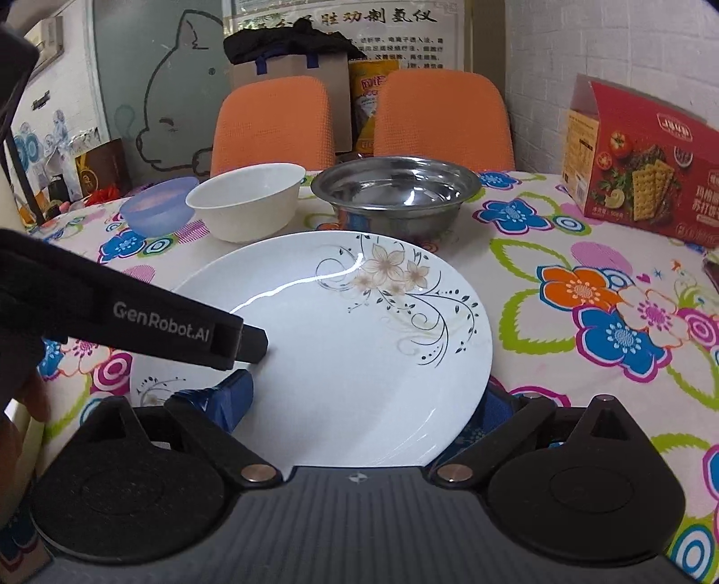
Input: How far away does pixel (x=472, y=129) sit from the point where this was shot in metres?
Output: 0.767 metres, roughly.
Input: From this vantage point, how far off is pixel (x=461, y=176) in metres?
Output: It's 0.280 metres away.
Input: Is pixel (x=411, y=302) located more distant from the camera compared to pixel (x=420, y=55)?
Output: Nope
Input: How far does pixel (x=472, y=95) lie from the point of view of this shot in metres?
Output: Close to 0.742 metres.
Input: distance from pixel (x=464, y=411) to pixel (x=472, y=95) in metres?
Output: ~0.890 metres
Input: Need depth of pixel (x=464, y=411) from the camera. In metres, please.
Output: Pixel (x=464, y=411) sits about 0.107 metres away.
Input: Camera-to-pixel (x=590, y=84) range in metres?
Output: Around 0.245 metres.
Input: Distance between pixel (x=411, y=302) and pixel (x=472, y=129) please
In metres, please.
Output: About 0.778 metres.
